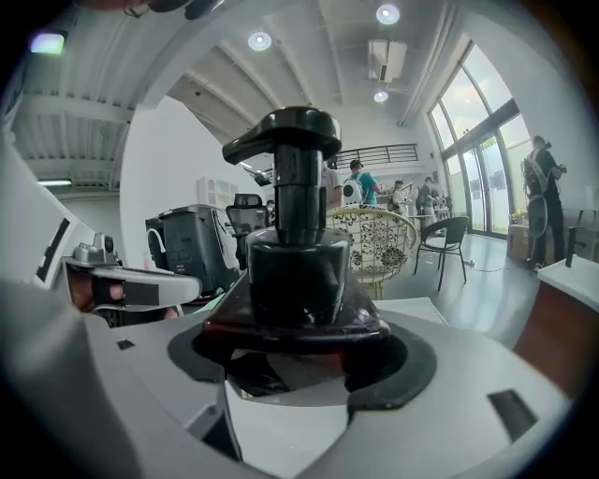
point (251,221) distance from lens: 1.50 m.
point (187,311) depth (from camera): 1.10 m.
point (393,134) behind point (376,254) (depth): 3.58 m.
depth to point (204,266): 1.25 m.
